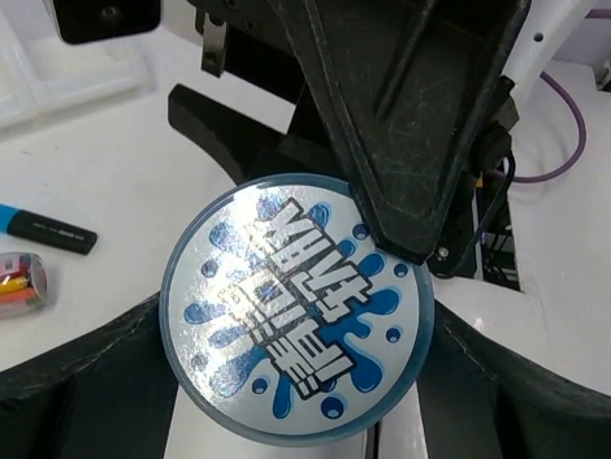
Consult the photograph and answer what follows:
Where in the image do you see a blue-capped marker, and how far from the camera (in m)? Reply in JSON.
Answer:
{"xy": [34, 226], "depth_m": 0.454}

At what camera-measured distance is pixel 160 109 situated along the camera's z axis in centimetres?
58.6

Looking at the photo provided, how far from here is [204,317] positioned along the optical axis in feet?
0.382

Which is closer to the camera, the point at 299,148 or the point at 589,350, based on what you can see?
the point at 299,148

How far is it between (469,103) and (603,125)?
2.000 feet

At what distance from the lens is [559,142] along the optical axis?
60.7cm

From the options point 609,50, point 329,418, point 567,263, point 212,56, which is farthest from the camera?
point 609,50

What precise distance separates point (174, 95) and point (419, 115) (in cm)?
12.4

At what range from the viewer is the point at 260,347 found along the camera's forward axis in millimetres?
114

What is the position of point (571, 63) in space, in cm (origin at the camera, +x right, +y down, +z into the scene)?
(37.3, -23.3, 70.9)

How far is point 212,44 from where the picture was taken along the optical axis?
8.18 inches

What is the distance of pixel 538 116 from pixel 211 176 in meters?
0.414

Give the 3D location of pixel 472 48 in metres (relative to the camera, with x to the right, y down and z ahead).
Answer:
(0.047, -0.050, 0.142)

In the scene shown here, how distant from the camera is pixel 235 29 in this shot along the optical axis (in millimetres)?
203

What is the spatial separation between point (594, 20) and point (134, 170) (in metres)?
0.601

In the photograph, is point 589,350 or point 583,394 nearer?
point 583,394

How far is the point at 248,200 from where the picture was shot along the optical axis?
12.4 cm

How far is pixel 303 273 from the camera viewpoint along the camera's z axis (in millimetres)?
118
